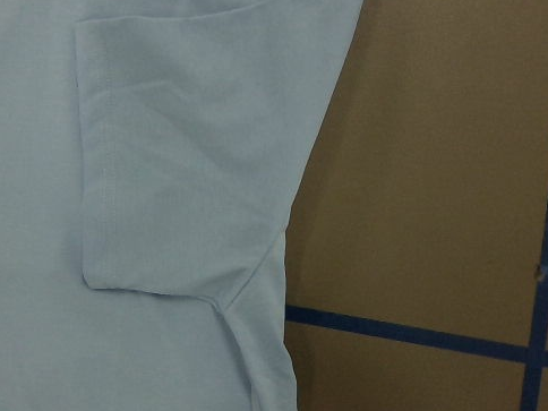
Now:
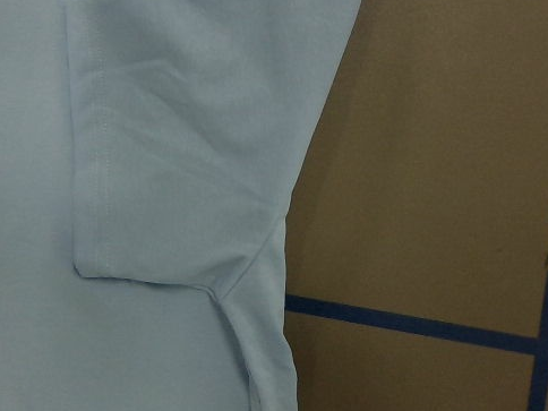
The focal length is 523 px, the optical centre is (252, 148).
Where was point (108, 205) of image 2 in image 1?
[115, 219]
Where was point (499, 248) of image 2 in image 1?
[491, 260]
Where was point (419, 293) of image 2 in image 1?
[414, 304]
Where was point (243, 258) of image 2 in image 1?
[245, 270]
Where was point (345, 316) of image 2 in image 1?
[343, 326]
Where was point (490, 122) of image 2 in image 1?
[481, 139]
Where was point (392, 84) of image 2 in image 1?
[387, 103]
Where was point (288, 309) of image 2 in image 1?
[288, 319]
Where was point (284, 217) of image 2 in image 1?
[284, 231]
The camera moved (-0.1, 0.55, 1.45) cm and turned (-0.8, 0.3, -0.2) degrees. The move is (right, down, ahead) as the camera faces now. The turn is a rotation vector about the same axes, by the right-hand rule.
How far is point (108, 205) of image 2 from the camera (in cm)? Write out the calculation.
In image 1: (115, 219)
Lens distortion: small
Corrected for the turn = (115, 219) rotated by (0.8, -0.3, 0.2) degrees = (112, 211)
Disparity in y = 211 - 205 = 6 px, too small to triangulate
Depth by eye ≈ 32.1 cm
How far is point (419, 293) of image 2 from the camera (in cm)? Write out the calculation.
In image 1: (414, 304)
Lens distortion: small
Corrected for the turn = (414, 304) rotated by (0.8, -0.3, 0.2) degrees = (410, 296)
Disparity in x = 410 - 419 = -9 px, too small to triangulate
Depth by eye ≈ 30.9 cm
